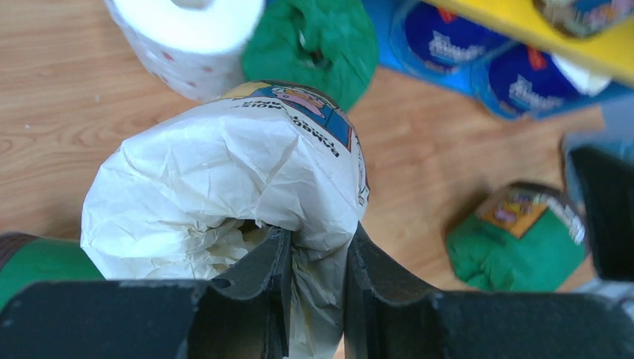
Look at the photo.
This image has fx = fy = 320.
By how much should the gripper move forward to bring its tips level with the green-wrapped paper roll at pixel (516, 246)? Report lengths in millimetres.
Something like 75 millimetres.
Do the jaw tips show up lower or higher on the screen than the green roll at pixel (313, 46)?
In the image, the jaw tips appear lower than the green roll at pixel (313, 46).
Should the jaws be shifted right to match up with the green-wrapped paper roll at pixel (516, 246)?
yes
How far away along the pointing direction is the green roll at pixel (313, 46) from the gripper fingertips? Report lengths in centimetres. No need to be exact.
16 centimetres ahead.
